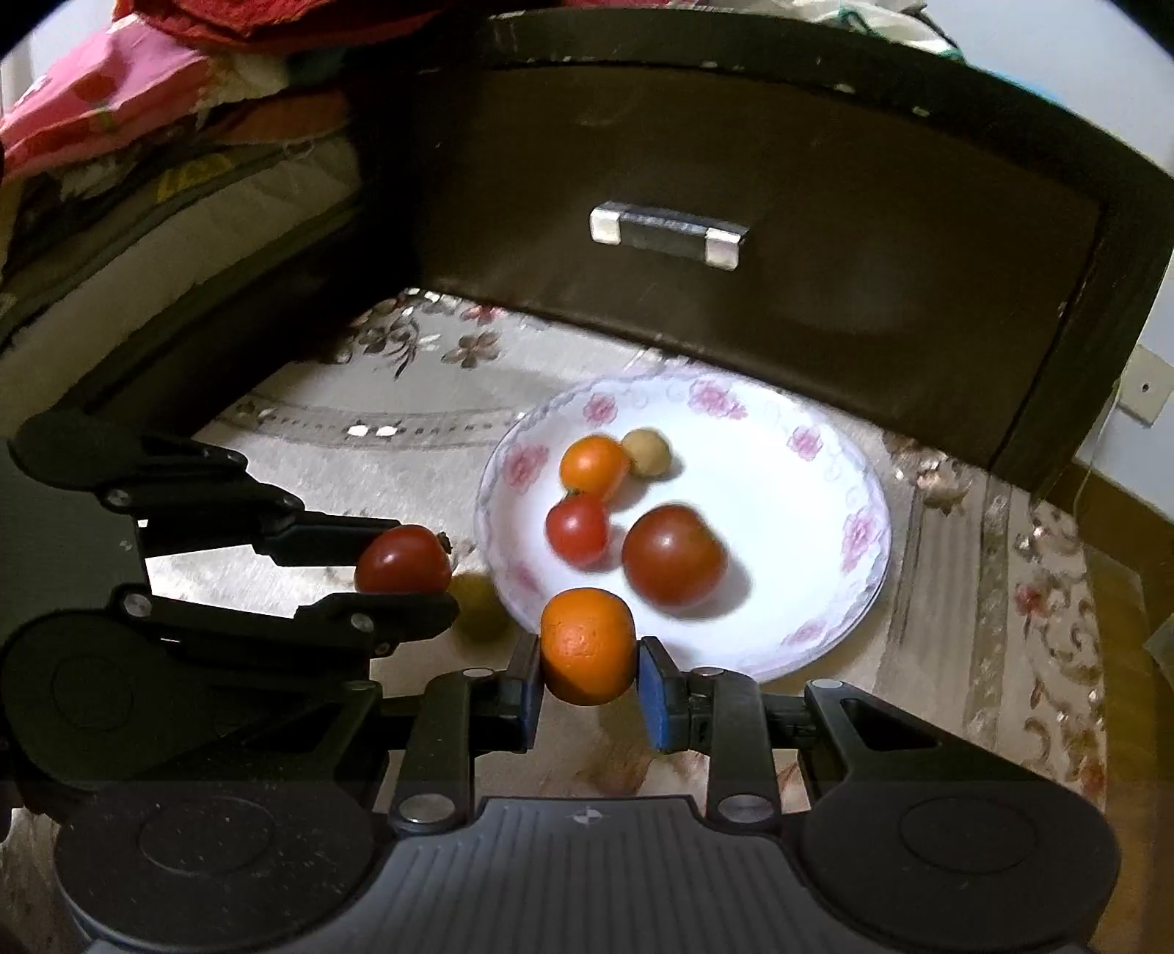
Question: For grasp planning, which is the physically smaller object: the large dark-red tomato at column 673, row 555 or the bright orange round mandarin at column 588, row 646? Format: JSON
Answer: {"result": "bright orange round mandarin"}

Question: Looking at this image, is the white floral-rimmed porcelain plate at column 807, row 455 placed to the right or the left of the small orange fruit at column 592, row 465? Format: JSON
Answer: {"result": "right"}

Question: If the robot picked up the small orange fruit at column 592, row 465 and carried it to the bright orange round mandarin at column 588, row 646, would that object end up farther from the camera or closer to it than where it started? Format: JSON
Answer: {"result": "closer"}

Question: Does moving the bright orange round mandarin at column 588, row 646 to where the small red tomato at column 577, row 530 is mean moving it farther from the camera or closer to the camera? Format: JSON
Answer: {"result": "farther"}

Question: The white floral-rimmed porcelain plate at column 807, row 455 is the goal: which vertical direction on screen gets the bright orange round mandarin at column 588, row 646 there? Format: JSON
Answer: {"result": "up"}

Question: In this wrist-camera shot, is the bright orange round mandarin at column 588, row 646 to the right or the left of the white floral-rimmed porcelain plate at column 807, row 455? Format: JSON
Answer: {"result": "left"}

